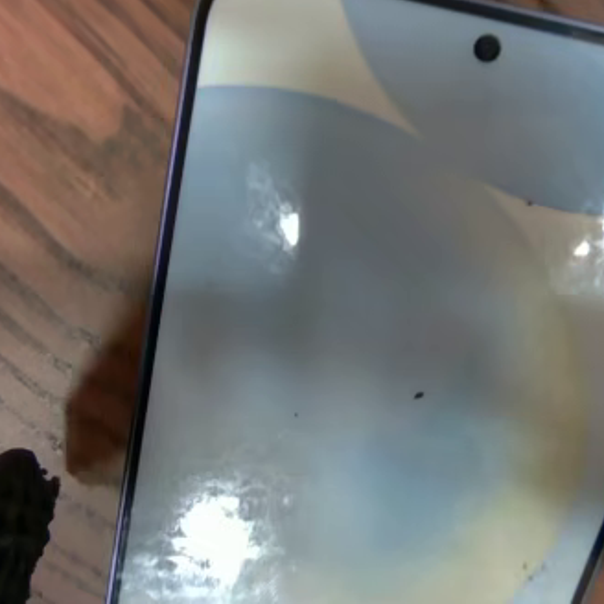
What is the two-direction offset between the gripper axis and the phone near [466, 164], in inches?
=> To center the phone near [466, 164] on the tool axis, the gripper moves 0.7in to the right and 2.0in up.
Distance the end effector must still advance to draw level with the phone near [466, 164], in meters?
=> Projected onto the approach axis, the distance from the fingertips to the phone near [466, 164] comes to 0.006m.
